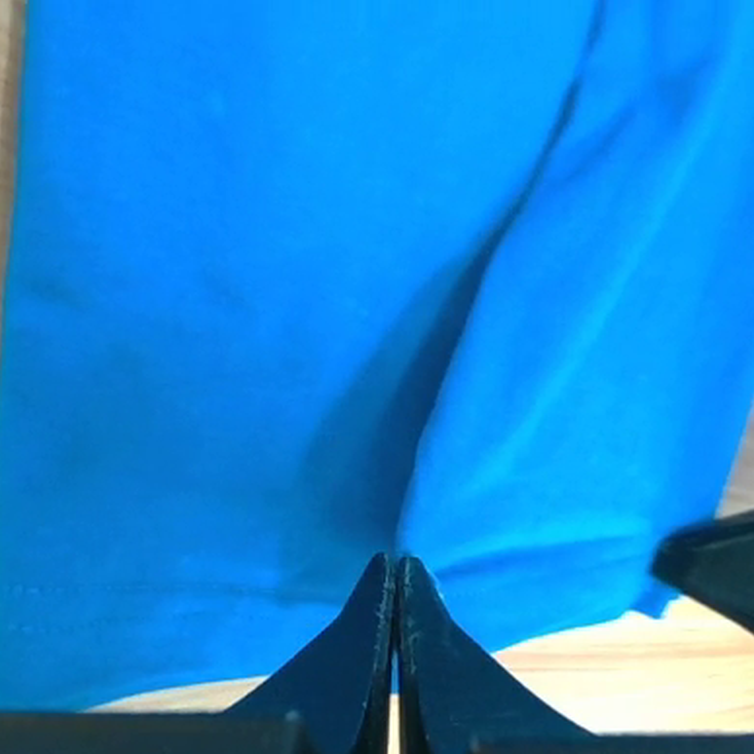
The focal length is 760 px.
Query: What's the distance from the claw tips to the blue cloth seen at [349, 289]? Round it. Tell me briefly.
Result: Straight-line range from the fingertips to the blue cloth seen at [349, 289]: 6cm.
